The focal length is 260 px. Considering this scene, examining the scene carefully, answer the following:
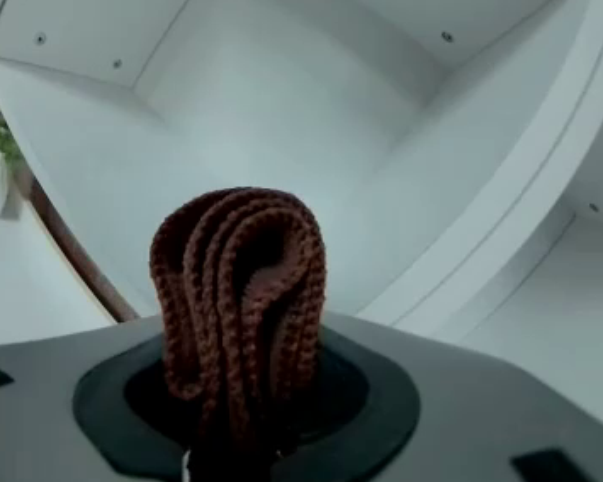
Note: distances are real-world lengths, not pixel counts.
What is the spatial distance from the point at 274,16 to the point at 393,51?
0.17 meters

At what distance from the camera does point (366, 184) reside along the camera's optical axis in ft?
1.01

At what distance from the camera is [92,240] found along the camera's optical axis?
0.417ft

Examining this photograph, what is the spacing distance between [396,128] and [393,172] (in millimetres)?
99

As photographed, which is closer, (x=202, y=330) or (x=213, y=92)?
(x=202, y=330)

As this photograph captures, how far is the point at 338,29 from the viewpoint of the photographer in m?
0.26

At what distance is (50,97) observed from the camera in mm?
150

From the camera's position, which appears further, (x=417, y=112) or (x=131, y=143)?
(x=417, y=112)

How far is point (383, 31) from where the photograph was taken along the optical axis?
0.26 m

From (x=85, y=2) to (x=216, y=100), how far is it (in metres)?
0.22

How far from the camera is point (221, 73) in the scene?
29.6 centimetres

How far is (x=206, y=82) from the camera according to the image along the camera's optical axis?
11.92 inches

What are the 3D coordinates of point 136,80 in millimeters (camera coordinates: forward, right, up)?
(308, -265, 253)

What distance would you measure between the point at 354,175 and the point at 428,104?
0.13 m

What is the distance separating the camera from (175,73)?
301 millimetres

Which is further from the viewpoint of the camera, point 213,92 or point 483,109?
point 213,92

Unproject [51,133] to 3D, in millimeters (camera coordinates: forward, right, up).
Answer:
(135, -200, 76)

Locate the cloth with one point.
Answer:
(235,296)
